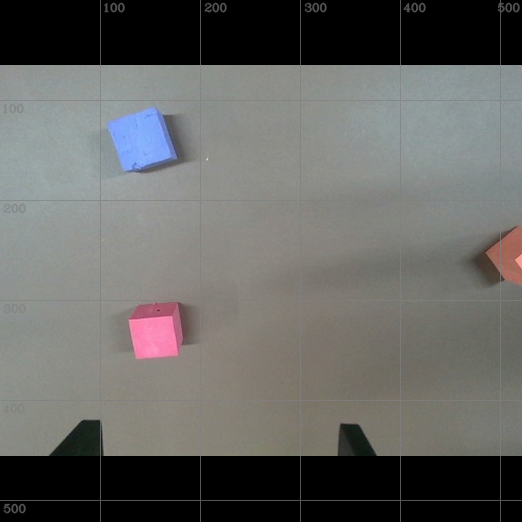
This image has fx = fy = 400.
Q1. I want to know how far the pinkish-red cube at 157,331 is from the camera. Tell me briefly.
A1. Depth: 54.4 centimeters.

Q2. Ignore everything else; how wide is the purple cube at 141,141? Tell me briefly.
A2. Just about 6.8 centimeters.

